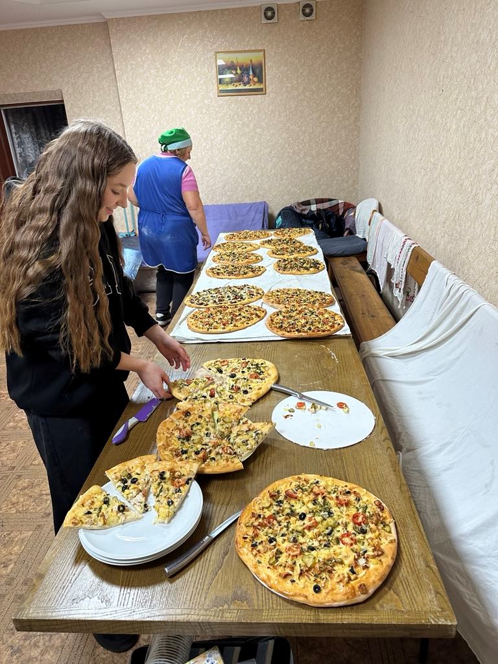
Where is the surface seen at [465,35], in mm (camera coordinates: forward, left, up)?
(2033, -999, 1364)

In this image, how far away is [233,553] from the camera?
2.82 ft

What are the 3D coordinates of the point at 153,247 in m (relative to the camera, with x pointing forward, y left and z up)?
(3.58, 0.78, 0.69)

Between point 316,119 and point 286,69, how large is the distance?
0.62 m

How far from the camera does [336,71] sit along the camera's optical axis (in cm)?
491

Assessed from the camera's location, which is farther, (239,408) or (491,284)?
(491,284)

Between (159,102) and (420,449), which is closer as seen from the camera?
(420,449)

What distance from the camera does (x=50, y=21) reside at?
15.9ft

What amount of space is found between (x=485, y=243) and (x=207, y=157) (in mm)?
4141

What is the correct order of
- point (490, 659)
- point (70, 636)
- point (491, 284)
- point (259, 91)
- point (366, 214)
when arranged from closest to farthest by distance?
point (490, 659) < point (70, 636) < point (491, 284) < point (366, 214) < point (259, 91)

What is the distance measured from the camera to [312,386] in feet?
4.69

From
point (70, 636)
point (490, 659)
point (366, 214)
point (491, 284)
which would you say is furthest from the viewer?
point (366, 214)

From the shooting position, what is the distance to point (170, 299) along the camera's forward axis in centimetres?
391

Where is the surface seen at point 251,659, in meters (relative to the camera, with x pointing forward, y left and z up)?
(1.02, -0.01, -0.76)

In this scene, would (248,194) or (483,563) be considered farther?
(248,194)

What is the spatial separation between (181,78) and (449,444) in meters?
4.96

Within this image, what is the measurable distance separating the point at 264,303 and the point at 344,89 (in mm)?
3879

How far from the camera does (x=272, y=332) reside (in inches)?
73.2

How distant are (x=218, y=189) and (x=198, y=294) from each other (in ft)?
11.4

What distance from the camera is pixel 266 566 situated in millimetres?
816

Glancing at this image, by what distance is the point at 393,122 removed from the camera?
3.41m

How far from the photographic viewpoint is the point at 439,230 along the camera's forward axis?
2.43 m

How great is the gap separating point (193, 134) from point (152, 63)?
0.84 metres
